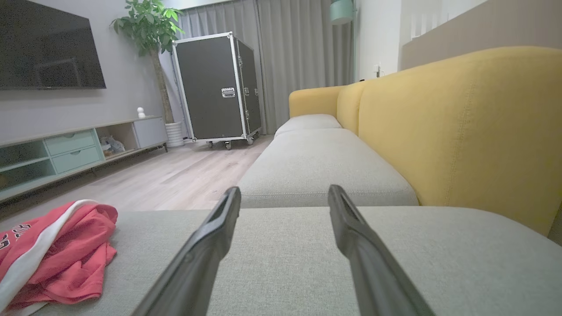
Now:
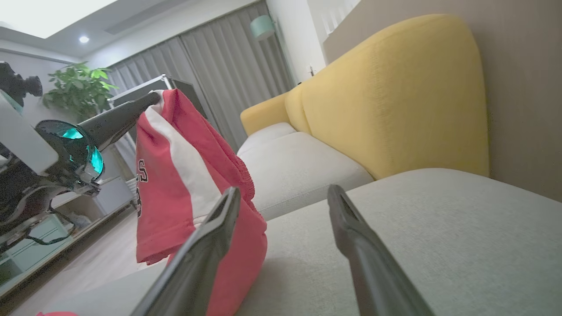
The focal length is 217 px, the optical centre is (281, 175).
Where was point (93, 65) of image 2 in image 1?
[167, 4]
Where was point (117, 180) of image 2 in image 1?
[158, 120]
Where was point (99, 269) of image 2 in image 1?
[121, 195]
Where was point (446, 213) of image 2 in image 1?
[513, 269]
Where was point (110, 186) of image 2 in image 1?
[151, 123]
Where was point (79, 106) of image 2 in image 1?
[144, 40]
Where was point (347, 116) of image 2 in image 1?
[413, 129]
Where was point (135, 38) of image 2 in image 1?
out of view
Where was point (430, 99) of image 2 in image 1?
[518, 140]
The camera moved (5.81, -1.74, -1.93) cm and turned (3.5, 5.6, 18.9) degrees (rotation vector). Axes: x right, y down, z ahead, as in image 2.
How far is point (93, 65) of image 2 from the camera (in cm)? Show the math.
In image 1: (167, 4)
Lens distortion: too large to triangulate
Estimated depth ≈ 311.5 cm
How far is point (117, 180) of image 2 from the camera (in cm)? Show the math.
In image 1: (158, 120)
Lens distortion: small
Corrected for the turn = (158, 120) rotated by (-3.5, -5.6, -18.9) degrees = (120, 179)
Shift in x = 120 - 117 = 3 px, too small to triangulate
Estimated depth ≈ 257.1 cm
